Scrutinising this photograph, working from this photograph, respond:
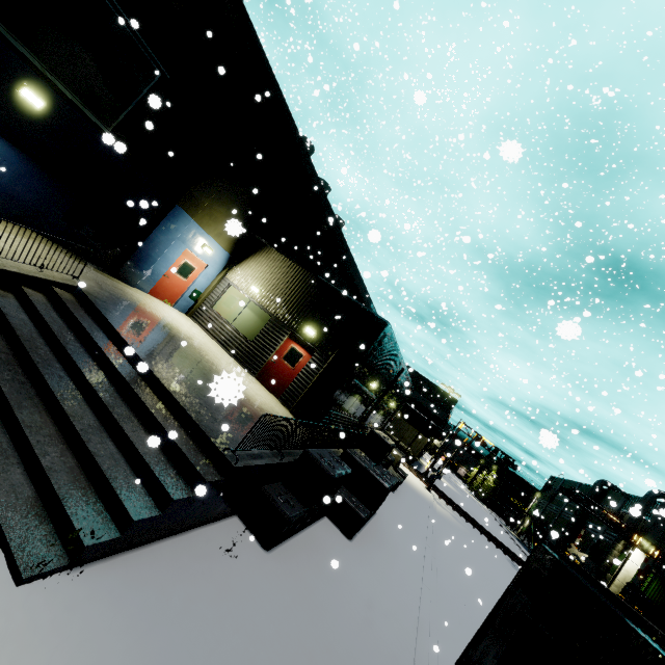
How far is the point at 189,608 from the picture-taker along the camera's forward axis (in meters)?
4.55

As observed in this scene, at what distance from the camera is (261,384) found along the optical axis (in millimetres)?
13695

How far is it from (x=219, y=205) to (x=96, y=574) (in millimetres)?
12998

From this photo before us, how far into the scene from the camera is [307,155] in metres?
15.0

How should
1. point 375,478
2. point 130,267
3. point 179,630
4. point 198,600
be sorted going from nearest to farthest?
point 179,630
point 198,600
point 375,478
point 130,267

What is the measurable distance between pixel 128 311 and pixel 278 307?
6134 millimetres

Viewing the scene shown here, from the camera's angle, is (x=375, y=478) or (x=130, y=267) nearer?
(x=375, y=478)

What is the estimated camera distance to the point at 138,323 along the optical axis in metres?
9.26

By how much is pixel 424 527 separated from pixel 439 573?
4302mm

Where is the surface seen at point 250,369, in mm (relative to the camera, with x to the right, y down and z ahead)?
(-3434, 1553, 14000)

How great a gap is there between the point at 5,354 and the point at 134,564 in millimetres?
4388

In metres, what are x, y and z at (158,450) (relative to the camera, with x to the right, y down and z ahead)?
(-2.96, 2.01, 5.66)

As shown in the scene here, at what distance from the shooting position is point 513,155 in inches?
54.0

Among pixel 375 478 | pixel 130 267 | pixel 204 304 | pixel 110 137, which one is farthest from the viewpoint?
pixel 204 304

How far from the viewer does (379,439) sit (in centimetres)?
1360

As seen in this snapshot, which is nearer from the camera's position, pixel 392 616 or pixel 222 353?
pixel 392 616

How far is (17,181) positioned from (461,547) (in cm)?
2860

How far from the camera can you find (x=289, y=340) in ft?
46.0

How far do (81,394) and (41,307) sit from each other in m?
2.83

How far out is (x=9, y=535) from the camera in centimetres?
369

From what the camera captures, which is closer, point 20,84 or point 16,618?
point 16,618

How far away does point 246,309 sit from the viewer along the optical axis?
1520 cm

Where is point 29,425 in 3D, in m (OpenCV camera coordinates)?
(-4.46, 1.37, 4.90)
